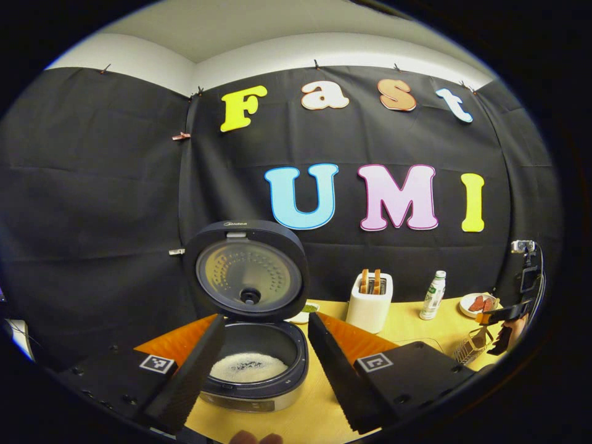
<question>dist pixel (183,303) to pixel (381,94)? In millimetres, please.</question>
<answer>1673 mm</answer>
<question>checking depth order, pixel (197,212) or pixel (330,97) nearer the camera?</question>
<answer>pixel (330,97)</answer>
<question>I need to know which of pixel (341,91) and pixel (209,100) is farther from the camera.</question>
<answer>pixel (209,100)</answer>
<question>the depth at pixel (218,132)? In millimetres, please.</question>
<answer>934 mm</answer>
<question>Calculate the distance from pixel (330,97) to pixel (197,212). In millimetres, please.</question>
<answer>997 mm</answer>
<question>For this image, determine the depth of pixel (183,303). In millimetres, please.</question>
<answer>896 mm</answer>
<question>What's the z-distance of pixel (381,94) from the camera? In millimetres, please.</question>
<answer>732 mm</answer>
